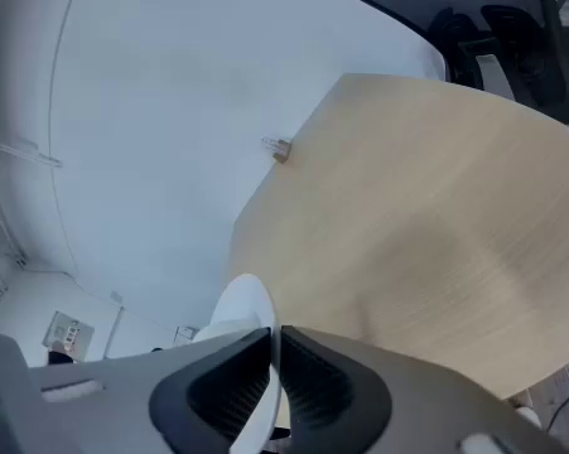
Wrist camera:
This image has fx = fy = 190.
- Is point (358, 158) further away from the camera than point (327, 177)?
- no
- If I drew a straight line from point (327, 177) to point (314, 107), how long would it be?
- Going straight from point (327, 177) to point (314, 107) covers 0.524 m.
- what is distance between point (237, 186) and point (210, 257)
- The direct distance between point (237, 186) and point (210, 257) works out to 0.693 m.
